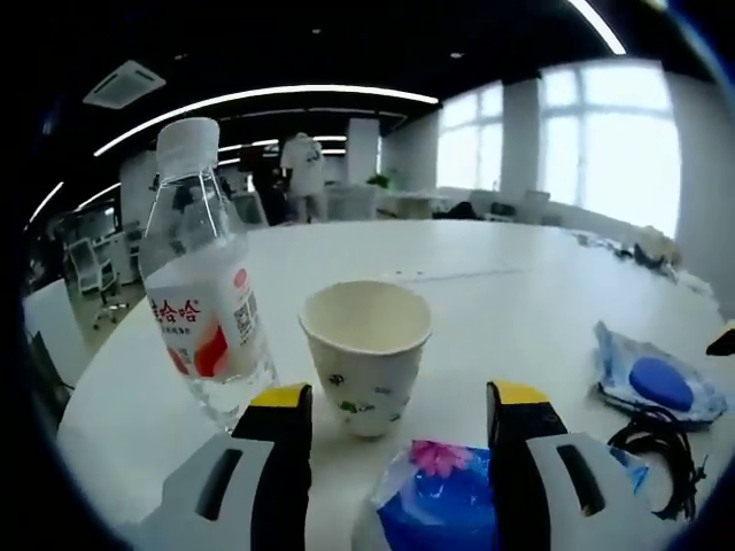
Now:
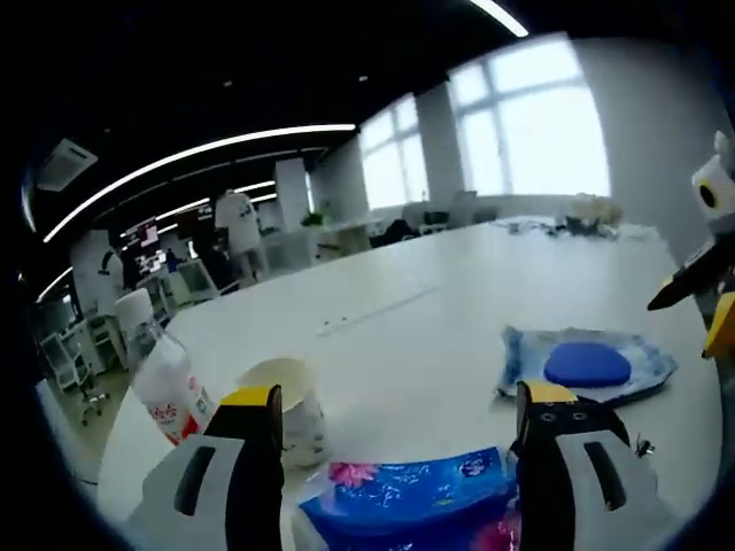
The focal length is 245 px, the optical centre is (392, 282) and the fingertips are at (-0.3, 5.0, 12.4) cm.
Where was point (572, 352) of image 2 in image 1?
[652, 368]
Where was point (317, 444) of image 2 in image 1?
[398, 410]
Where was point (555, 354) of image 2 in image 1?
[638, 364]
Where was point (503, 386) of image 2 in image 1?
[601, 382]
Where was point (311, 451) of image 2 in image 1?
[387, 419]
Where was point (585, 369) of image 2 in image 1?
[662, 386]
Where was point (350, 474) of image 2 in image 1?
[436, 458]
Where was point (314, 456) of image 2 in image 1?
[385, 425]
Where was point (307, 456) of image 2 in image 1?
[377, 425]
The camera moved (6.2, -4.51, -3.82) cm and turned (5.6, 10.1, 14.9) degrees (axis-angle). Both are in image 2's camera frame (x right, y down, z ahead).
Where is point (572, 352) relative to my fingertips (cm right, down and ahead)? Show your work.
Match in image 1: (652, 368)
Lens distortion: too large to triangulate
Estimated depth: about 21.1 cm
Right of the camera: about 20.3 cm
Down from the camera: about 7.9 cm
From the fingertips = (right, down, depth) - fingertips = (20.3, 7.9, 21.1) - (-0.3, 5.0, 12.4) = (20.6, 2.9, 8.7) cm
Is that point where the fingertips would close? no
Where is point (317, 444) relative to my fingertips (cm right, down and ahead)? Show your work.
Match in image 1: (398, 410)
Lens distortion: too large to triangulate
Estimated depth: about 15.5 cm
Right of the camera: about -5.9 cm
Down from the camera: about 12.8 cm
From the fingertips = (right, down, depth) - fingertips = (-5.9, 12.8, 15.5) - (-0.3, 5.0, 12.4) = (-5.6, 7.8, 3.1) cm
Is that point where the fingertips would close? no
